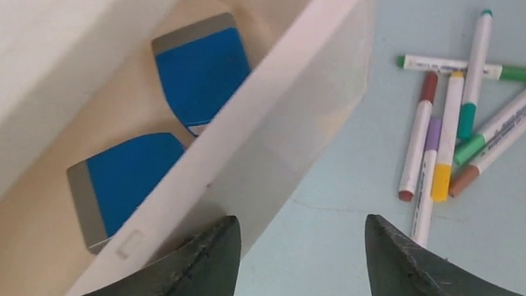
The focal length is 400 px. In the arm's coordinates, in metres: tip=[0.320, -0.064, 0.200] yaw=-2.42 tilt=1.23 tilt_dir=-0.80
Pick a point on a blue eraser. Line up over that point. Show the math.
Blue eraser: pixel (203, 67)
Spot straight below the gripper: (327, 279)
Offset right in the picture ~ -0.045 m
Offset up in the picture ~ 0.078 m
Picture right, in the arm's axes = (cos(yaw), sin(yaw)) = (cos(-2.42), sin(-2.42)) = (-0.751, -0.661)
Picture up, in the arm's axes = (-sin(yaw), cos(yaw)) = (0.661, -0.751)
Move = offset right * picture right + offset up * picture up = -0.045 * (-0.751, -0.661) + 0.078 * (0.661, -0.751) = (0.085, -0.029) m
Target = tip + move = (0.320, -0.064) + (0.085, -0.029) = (0.405, -0.093) m
Length of the move = sqrt(0.085**2 + (-0.029)**2) = 0.090 m
Lined up before moving (within 0.02 m)? 0.090 >= 0.02, so no
